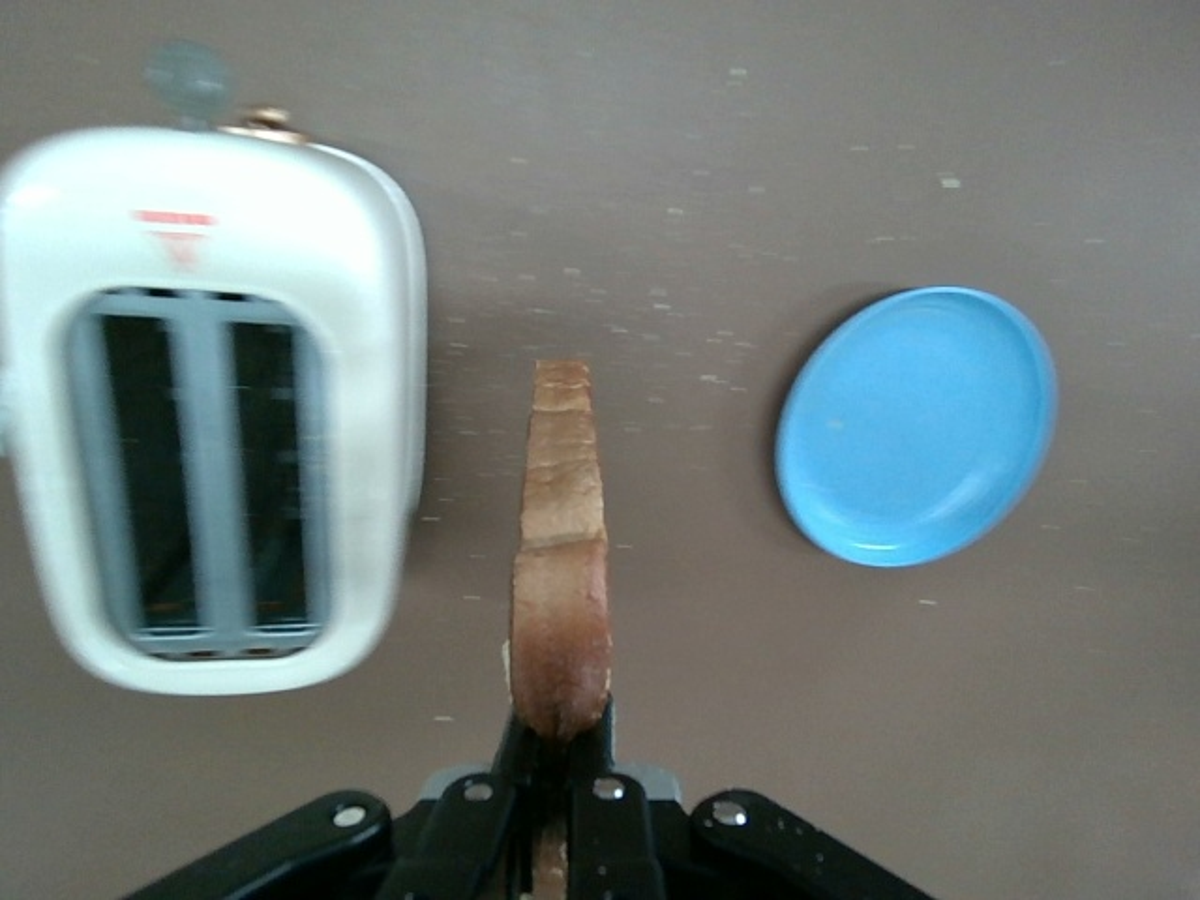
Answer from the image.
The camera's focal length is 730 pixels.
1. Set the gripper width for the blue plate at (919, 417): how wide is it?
19.9 cm
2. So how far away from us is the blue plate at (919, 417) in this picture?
50.1 cm
